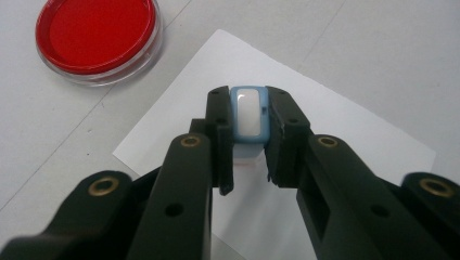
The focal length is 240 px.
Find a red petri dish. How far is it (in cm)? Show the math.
Pixel: (98, 35)
Endpoints: (37, 42), (160, 42)
Size in pixels = 160 - 37 = 123 px
Actual size ≈ 7.3 cm
Depth = focal length · actual size / size in pixels = 240 · 7.3 / 123 = 14.2 cm
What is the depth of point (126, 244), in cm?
6.0
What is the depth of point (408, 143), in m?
0.130
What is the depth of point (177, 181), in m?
0.061
